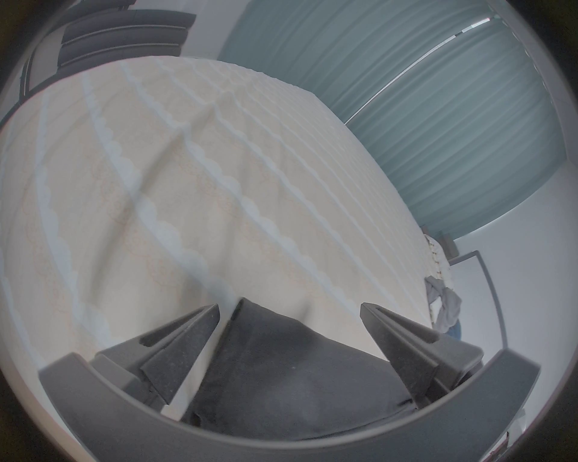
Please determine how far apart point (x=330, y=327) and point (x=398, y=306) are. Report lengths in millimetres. 222 millimeters.
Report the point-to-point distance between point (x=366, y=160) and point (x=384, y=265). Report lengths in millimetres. 630 millimeters.
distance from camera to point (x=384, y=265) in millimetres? 286 millimeters.
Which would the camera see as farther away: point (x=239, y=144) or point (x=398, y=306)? Point (x=398, y=306).
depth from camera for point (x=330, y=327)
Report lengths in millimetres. 147 millimeters.
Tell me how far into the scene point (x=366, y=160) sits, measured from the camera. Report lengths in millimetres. 700 millimeters.
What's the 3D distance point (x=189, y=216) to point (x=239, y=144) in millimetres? 123 millimeters.
